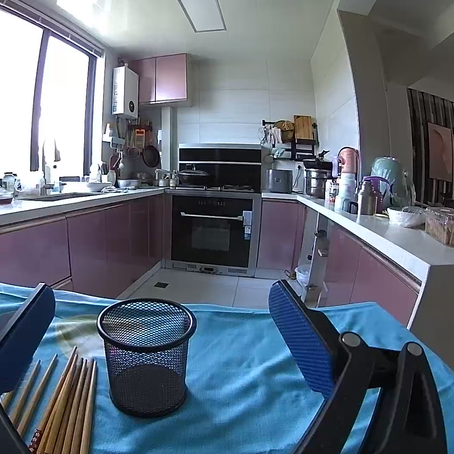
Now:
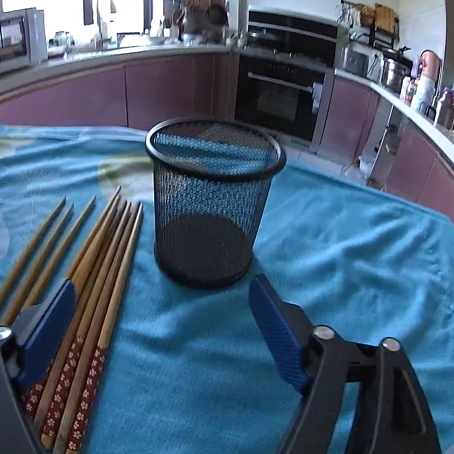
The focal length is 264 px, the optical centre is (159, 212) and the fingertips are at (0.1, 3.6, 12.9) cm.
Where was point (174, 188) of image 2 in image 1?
[120, 354]
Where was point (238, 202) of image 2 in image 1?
[168, 357]
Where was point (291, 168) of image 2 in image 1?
[216, 313]
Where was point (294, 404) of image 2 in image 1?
out of view
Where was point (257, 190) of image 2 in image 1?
[180, 348]
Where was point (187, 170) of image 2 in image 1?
[128, 346]
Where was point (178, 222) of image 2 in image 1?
[125, 373]
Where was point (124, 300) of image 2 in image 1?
[93, 430]
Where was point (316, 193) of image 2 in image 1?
[239, 329]
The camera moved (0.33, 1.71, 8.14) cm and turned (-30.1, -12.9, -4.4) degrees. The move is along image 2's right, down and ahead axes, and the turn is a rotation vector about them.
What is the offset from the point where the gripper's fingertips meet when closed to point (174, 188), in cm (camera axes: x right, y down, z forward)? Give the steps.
Match in image 1: (120, 354)
Lens distortion: too large to triangulate
Depth by eye: about 14.7 cm
Right of the camera = (x - centre x) * depth / focal length = (174 - 159) * 14.7 / 264 = 0.8 cm
Down from the camera = (y - centre y) * depth / focal length = (188 - 212) * 14.7 / 264 = -1.3 cm
Offset = (right, down, depth) - fingertips = (0.8, -1.3, 14.7) - (0.1, 3.6, 12.9) = (0.7, -4.9, 1.8) cm
Is that point where the fingertips would close? no
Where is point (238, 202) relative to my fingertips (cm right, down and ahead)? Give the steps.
Match in image 1: (168, 357)
Lens distortion: too large to triangulate
Depth by eye: about 14.7 cm
Right of the camera = (x - centre x) * depth / focal length = (238 - 159) * 14.7 / 264 = 4.4 cm
Down from the camera = (y - centre y) * depth / focal length = (202 - 212) * 14.7 / 264 = -0.6 cm
Offset = (right, down, depth) - fingertips = (4.4, -0.6, 14.7) - (0.1, 3.6, 12.9) = (4.3, -4.2, 1.8) cm
Is that point where the fingertips would close? no
